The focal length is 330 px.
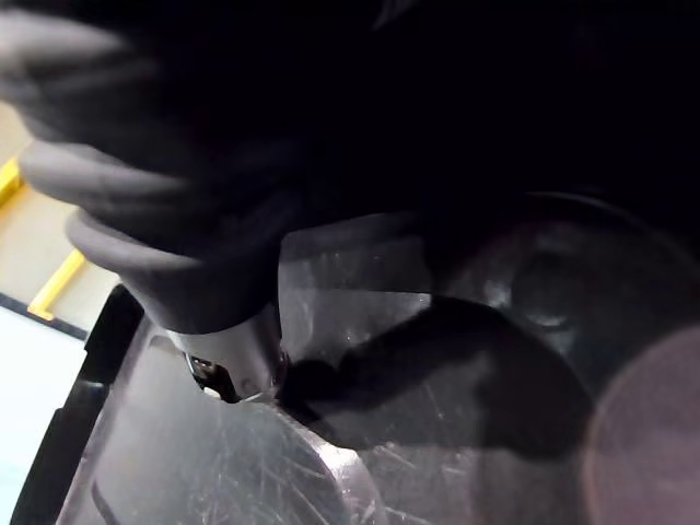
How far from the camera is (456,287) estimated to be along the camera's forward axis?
0.398 feet

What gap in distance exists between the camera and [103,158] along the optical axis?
82 millimetres

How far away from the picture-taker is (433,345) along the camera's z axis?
12.7cm

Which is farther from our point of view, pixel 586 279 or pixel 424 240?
pixel 424 240

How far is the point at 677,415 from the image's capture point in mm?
73

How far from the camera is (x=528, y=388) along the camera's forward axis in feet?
0.344

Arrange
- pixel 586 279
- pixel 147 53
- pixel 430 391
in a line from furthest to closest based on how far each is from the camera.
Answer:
1. pixel 430 391
2. pixel 586 279
3. pixel 147 53

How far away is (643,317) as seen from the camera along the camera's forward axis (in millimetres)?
88

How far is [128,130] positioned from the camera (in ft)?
0.259

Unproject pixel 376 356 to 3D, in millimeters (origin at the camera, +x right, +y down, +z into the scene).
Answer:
(14, 32, 135)

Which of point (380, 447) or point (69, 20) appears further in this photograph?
point (380, 447)

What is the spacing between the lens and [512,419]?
103mm

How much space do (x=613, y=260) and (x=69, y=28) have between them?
153 millimetres

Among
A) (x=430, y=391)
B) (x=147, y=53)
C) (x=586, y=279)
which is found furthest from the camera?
(x=430, y=391)

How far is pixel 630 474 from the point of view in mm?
73

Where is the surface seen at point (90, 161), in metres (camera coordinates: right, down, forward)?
(-0.062, -0.029, 0.082)

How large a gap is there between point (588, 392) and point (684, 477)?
29 millimetres

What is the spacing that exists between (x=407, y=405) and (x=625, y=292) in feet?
0.255

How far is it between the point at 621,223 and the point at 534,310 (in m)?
0.034

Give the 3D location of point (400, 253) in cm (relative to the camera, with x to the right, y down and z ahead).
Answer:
(2.5, -1.0, 13.7)

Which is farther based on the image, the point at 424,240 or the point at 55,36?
the point at 424,240

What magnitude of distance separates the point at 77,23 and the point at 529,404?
0.525 ft

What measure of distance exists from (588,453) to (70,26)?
6.36 inches
